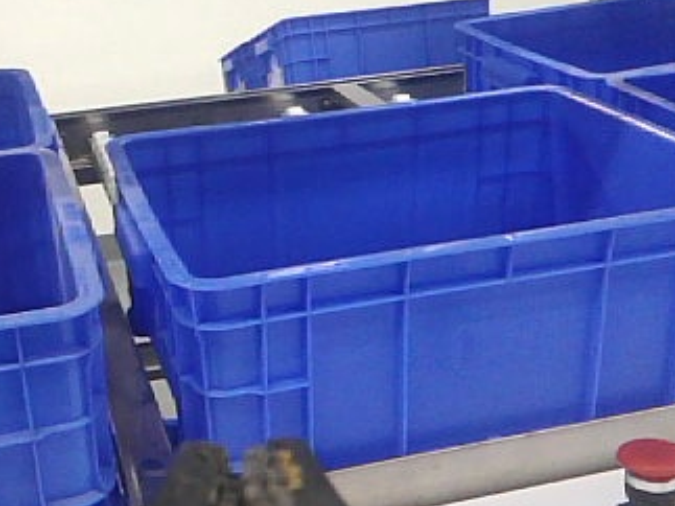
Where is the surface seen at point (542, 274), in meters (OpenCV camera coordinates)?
(0.124, 0.014, 0.645)

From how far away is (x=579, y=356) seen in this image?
682 millimetres

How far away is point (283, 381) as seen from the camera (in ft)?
2.029

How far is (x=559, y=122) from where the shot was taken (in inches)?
36.84

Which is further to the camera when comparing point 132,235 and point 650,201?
point 650,201

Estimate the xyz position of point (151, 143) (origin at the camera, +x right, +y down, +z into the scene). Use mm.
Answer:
(-152, -90, 835)

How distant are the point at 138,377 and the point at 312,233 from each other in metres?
0.221

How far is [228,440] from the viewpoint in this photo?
2.046ft

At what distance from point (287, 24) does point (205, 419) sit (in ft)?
4.122

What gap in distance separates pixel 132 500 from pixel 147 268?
0.161 m

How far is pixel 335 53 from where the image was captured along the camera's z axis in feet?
5.913

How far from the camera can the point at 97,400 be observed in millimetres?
597

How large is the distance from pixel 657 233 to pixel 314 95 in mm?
871

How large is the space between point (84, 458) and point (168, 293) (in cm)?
10.9

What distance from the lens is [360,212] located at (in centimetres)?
90.7

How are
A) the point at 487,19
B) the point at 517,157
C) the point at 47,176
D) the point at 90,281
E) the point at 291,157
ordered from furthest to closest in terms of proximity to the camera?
the point at 487,19 > the point at 517,157 > the point at 291,157 > the point at 47,176 > the point at 90,281

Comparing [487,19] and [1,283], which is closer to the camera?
[1,283]

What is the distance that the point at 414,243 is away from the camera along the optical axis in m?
0.932

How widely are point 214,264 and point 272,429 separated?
277mm

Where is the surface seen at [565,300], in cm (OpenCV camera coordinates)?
(14.1, 3.0, 66.1)

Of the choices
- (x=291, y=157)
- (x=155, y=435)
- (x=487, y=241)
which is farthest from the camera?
(x=291, y=157)

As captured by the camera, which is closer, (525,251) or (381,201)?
(525,251)

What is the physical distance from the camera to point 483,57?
1.160 meters
